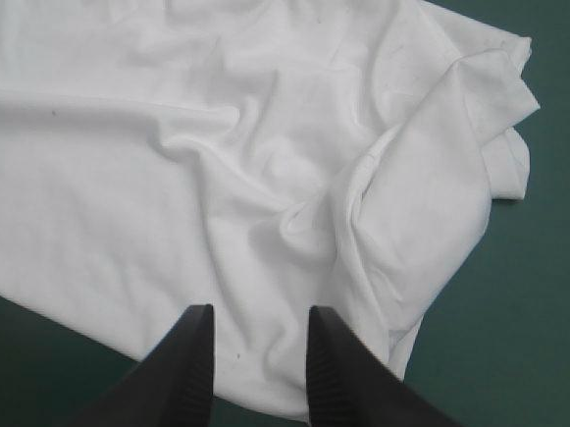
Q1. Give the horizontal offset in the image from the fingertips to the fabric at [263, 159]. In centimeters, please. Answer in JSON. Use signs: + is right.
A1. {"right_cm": 0.4}

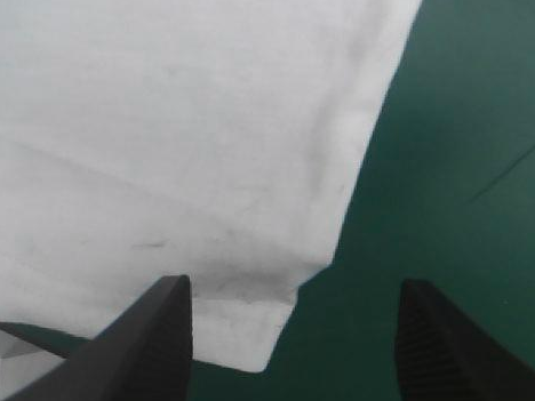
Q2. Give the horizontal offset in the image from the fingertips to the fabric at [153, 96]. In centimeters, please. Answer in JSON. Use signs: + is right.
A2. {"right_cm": -3.9}

